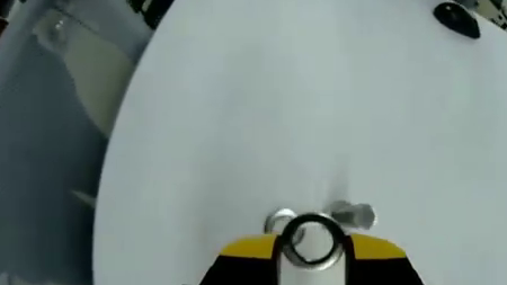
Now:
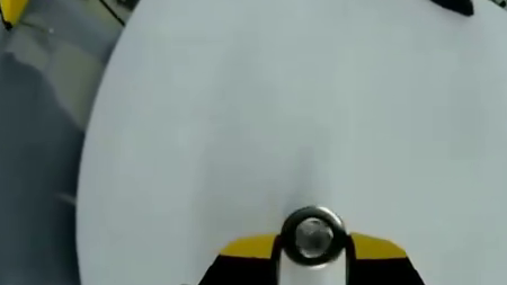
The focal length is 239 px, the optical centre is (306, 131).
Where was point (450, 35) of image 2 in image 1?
[457, 57]
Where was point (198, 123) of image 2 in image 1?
[233, 124]
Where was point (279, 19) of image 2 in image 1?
[309, 34]
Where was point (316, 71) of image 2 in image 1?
[342, 84]
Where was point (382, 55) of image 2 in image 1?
[399, 73]
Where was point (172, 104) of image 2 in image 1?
[207, 105]
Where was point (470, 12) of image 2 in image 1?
[477, 36]
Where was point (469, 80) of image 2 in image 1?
[474, 98]
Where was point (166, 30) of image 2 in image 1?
[199, 35]
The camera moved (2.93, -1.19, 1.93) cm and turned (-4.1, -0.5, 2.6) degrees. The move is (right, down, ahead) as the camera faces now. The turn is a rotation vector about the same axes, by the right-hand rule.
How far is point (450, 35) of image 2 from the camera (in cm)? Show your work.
Match in image 1: (457, 57)
Lens distortion: too large to triangulate
Depth by eye ~ 28.3 cm
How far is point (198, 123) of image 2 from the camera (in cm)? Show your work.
Match in image 1: (233, 124)
Lens distortion: too large to triangulate
Depth by eye ~ 20.2 cm
